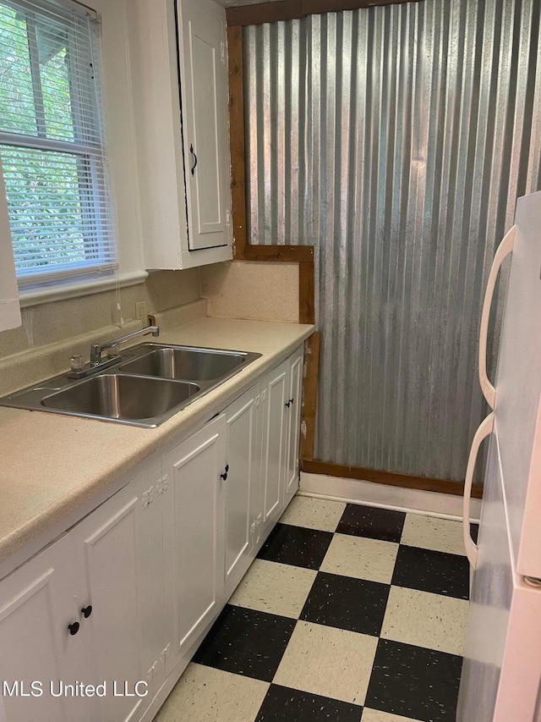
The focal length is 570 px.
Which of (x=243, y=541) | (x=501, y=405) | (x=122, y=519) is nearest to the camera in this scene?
(x=501, y=405)

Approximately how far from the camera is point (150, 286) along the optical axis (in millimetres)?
2545

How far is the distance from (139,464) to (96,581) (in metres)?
0.28

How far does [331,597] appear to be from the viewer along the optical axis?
223 cm

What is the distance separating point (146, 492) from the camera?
1472 mm

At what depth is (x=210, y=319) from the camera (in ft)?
9.68

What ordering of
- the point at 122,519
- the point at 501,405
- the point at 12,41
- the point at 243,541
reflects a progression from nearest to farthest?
the point at 501,405, the point at 122,519, the point at 12,41, the point at 243,541

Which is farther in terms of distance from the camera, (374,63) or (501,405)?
(374,63)

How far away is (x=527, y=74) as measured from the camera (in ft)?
7.34

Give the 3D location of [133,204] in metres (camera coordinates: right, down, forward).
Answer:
(-0.57, -0.65, 2.37)

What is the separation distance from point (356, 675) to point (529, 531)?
4.54 ft

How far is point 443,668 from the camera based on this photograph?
1.89m

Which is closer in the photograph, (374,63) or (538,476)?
(538,476)

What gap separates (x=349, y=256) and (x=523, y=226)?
62.0 inches

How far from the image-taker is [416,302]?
260 centimetres

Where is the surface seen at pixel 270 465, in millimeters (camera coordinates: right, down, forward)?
(2, 458, 2484)

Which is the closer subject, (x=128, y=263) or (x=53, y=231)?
(x=53, y=231)

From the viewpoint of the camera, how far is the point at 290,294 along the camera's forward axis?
2826mm

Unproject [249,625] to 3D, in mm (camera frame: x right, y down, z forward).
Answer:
(-76, 965, 2082)

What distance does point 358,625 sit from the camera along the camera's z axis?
6.82 feet

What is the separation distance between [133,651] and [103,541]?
38 cm

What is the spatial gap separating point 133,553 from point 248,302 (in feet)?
5.58

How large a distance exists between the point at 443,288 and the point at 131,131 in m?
1.49
